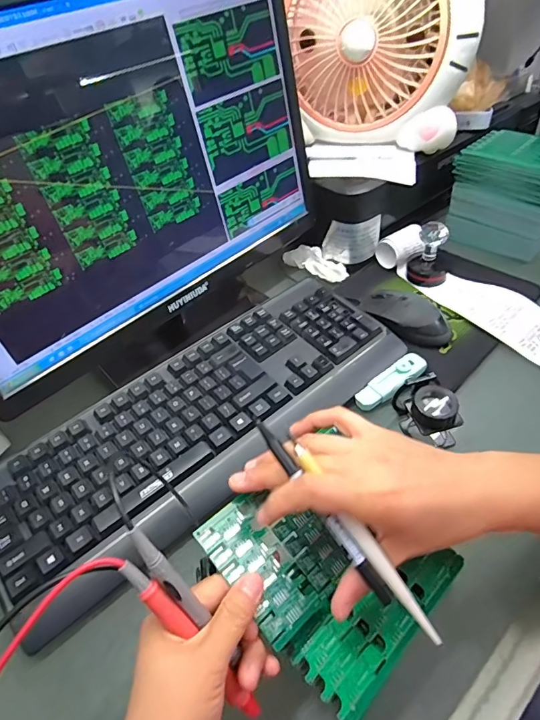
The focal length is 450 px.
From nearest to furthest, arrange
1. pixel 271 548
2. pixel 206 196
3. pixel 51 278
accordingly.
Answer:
pixel 271 548
pixel 51 278
pixel 206 196

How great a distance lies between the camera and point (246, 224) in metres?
0.530

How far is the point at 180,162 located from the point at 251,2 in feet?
0.567

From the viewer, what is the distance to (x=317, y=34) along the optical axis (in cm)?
53.7

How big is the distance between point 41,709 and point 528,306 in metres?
0.580

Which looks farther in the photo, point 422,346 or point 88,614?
point 422,346

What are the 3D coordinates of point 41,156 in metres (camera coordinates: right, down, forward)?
(-0.186, -0.165, 0.363)

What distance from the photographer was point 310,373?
46.6 cm

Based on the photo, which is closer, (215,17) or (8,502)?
(8,502)

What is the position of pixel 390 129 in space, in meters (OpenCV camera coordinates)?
(0.160, -0.305, 0.590)

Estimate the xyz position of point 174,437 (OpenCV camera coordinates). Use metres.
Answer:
(-0.089, 0.073, 0.418)

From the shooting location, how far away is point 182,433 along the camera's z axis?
16.58 inches

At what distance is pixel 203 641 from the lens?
0.825ft

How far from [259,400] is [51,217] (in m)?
0.249

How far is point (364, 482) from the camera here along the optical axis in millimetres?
262

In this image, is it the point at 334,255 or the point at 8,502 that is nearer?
the point at 8,502

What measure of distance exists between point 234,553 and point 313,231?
17.78 inches

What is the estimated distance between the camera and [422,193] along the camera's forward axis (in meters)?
0.636

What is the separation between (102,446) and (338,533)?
0.246 m

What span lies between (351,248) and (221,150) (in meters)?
0.226

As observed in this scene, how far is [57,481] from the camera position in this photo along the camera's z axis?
392 mm

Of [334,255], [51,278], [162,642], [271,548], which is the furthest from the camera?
[334,255]

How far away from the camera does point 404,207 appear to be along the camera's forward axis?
25.73 inches
